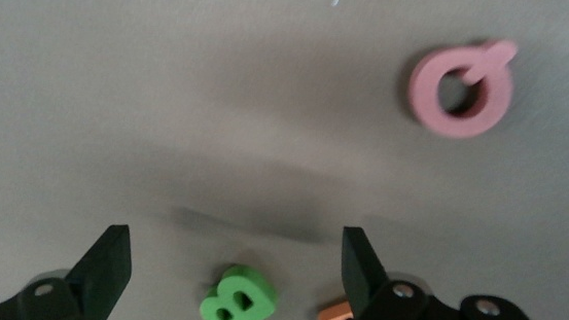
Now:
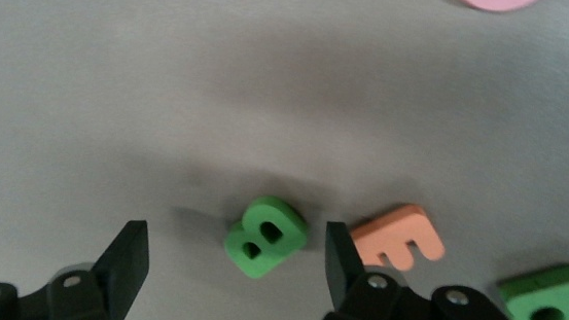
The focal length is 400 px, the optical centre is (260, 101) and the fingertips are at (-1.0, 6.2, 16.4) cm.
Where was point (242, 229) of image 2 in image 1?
[216, 296]
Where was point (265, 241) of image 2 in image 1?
[237, 308]
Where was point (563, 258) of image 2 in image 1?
out of view
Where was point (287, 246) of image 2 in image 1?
[257, 313]
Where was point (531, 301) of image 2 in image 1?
out of view
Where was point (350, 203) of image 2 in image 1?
[317, 284]
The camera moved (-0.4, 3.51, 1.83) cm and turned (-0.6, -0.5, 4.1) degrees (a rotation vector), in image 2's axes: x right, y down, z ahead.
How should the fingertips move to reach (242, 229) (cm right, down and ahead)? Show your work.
In image 1: (216, 296)
Lens distortion: small
Corrected for the turn = (216, 296) rotated by (0.6, 0.5, -4.1) degrees = (234, 293)
Disparity in y = 293 − 229 = 64 px
Pixels from centre = 293 − 101 = 192 px
Depth = (focal length × move down − pixels from centre × move ahead) ÷ disparity = (400 × 3.51 − 192 × 1.83) ÷ 64 = (1404 − 351.36) ÷ 64 = 1052.64 ÷ 64 = 16.4 cm
Right of the camera = (x − centre x) × depth ÷ focal length = (242 − 260) × 16.4 ÷ 400 = -0.7 cm
Down from the camera = (y − centre y) × depth ÷ focal length = (229 − 101) × 16.4 ÷ 400 = 5.2 cm
Offset = (right, down, depth) − fingertips = (-0.7, 5.2, 16.4) − (-1.0, 6.2, 16.4) = (0.3, -1.0, 0.0) cm
Would the fingertips close on that exact spot? yes
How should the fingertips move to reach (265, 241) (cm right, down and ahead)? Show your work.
In image 1: (237, 308)
Lens distortion: small
Corrected for the turn = (237, 308) rotated by (0.6, 0.5, -4.1) degrees = (255, 304)
Disparity in y = 304 − 241 = 63 px
Pixels from centre = 304 − 101 = 203 px
Depth = (focal length × move down − pixels from centre × move ahead) ÷ disparity = (400 × 3.51 − 203 × 1.83) ÷ 63 = (1404 − 371.49) ÷ 63 = 1032.51 ÷ 63 = 16.4 cm
Right of the camera = (x − centre x) × depth ÷ focal length = (265 − 260) × 16.4 ÷ 400 = 0.2 cm
Down from the camera = (y − centre y) × depth ÷ focal length = (241 − 101) × 16.4 ÷ 400 = 5.7 cm
Offset = (right, down, depth) − fingertips = (0.2, 5.7, 16.4) − (-1.0, 6.2, 16.4) = (1.2, -0.5, 0.0) cm
Would the fingertips close on that exact spot? yes
